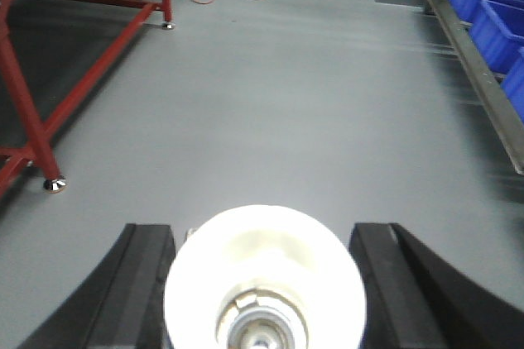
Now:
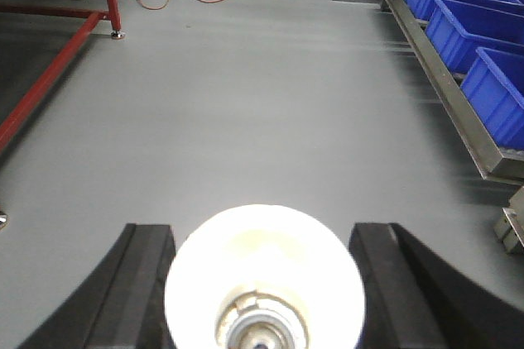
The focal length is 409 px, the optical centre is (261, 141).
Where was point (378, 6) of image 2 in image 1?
[422, 9]
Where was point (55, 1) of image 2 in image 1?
out of view
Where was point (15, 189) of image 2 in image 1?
[73, 158]
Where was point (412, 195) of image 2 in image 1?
[445, 190]
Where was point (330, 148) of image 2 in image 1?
[366, 141]
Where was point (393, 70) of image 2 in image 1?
[433, 71]
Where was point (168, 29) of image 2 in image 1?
[215, 22]
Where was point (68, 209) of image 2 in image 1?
[119, 178]
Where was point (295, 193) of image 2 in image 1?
[330, 180]
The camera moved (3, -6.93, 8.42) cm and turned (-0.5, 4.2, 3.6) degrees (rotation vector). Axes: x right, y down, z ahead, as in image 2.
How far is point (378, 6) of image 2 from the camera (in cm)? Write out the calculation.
Match in image 1: (422, 9)
Lens distortion: small
Corrected for the turn = (422, 9) rotated by (0.5, -4.2, -3.6) degrees = (380, 0)
Disparity in y = 0 - 6 = -6 px, too small to triangulate
Depth ≈ 278.8 cm
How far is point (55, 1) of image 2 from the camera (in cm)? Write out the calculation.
Match in image 1: out of view, so can't triangulate
Depth ≈ 250.8 cm
